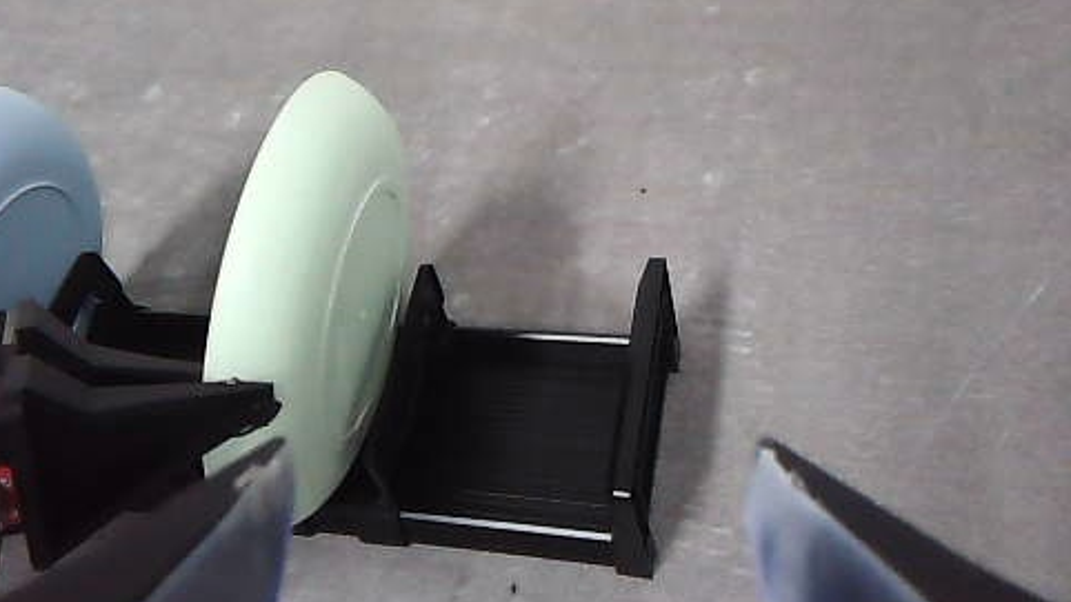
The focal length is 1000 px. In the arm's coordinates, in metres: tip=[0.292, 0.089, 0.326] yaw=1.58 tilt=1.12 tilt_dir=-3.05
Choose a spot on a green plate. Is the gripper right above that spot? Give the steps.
Green plate: at (318, 276)
Spot straight below the gripper: below the image
Gap right in the image ≈ -0.097 m
Gap up in the image ≈ 0.170 m
Image right, in the arm's axes = (cos(yaw), sin(yaw)) = (cos(1.58), sin(1.58)) = (-0.009, 1.000)
Image up, in the arm's axes = (-sin(yaw), cos(yaw)) = (-1.000, -0.009)
Move = gap right · image right + gap up · image up = -0.097 · (-0.009, 1.000) + 0.170 · (-1.000, -0.009) = (-0.169, -0.099) m
Target = tip + move = (0.292, 0.089) + (-0.169, -0.099) = (0.123, -0.010) m
Distance to move = √((-0.169)² + (-0.099)²) = 0.196 m
Lined up (within 0.02 m)? 0.196 ≥ 0.02, so no
